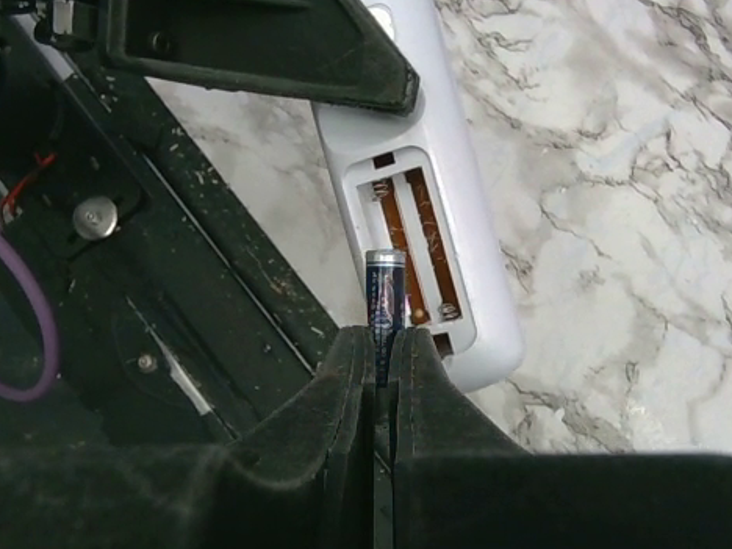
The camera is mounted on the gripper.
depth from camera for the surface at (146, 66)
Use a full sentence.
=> From the lens, the surface at (146, 66) is about 6.8 inches away.
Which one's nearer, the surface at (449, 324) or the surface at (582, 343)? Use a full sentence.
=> From the camera's viewpoint, the closer of the surface at (449, 324) and the surface at (582, 343) is the surface at (449, 324).
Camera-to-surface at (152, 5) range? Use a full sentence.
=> The distance between the lens and the surface at (152, 5) is 6.8 inches.
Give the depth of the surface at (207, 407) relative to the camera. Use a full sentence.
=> The depth of the surface at (207, 407) is 15.4 inches.
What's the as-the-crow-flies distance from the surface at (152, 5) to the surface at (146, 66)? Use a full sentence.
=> The distance from the surface at (152, 5) to the surface at (146, 66) is 0.7 inches.
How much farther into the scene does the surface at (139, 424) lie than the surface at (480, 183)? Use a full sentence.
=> Relative to the surface at (480, 183), the surface at (139, 424) is further back by 8.5 inches.
